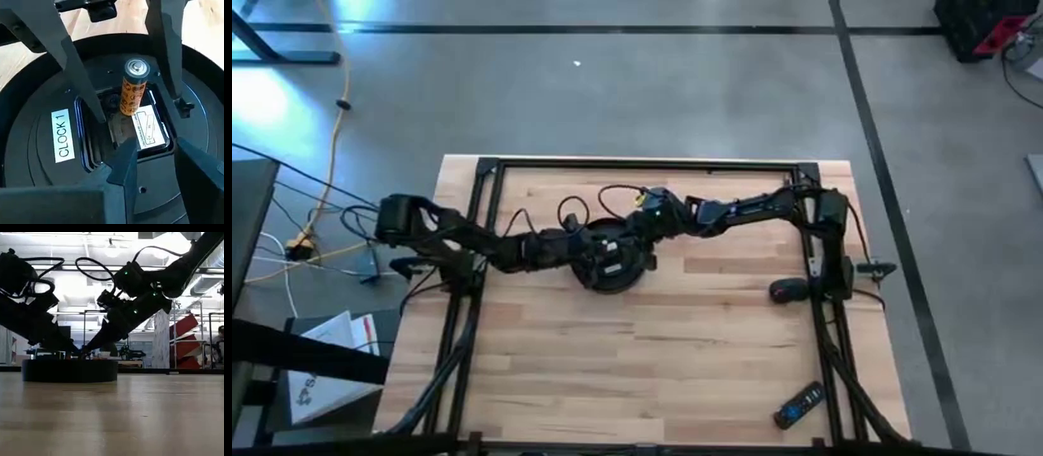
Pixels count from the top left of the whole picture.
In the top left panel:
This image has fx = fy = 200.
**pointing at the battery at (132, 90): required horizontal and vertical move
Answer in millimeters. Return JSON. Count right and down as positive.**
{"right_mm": -15, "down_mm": -25}

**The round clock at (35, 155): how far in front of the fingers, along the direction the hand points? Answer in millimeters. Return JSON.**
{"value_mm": 24}

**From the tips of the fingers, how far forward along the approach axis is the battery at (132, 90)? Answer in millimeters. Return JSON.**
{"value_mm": 24}

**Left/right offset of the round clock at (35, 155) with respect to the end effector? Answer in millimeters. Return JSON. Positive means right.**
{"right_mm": -83}

